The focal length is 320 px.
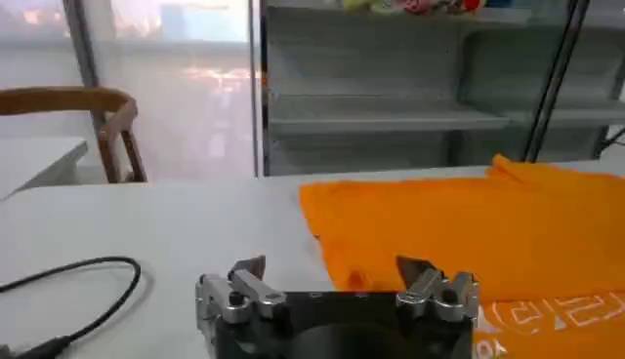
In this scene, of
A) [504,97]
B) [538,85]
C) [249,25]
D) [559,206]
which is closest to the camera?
[559,206]

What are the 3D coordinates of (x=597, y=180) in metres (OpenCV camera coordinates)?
(0.459, -0.004, 0.517)

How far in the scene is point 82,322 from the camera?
23.6cm

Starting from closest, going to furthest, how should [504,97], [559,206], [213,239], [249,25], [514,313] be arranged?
[514,313] → [213,239] → [559,206] → [504,97] → [249,25]

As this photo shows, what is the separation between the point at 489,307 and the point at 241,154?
146.8cm

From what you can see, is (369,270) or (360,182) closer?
(369,270)

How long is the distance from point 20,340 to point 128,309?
2.54 inches

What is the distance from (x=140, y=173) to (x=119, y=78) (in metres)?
0.483

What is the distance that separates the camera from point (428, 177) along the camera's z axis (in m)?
0.511

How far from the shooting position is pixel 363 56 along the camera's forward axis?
134.0 centimetres

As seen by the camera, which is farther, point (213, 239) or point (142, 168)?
point (142, 168)

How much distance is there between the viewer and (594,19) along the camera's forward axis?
1.122m

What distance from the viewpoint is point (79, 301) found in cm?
25.3

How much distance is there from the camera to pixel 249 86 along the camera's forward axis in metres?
1.479

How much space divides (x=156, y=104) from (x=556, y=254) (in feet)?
5.099

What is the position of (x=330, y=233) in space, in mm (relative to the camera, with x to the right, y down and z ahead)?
(19, 55, 354)

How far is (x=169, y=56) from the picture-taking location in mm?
1392

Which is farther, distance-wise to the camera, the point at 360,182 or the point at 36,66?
the point at 36,66

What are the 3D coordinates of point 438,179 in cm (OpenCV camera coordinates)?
(19.1, -0.5, 48.9)

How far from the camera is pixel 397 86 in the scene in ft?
4.693

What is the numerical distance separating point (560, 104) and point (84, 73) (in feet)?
6.955

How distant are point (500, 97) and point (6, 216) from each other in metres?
1.455

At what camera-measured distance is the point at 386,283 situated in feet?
0.939
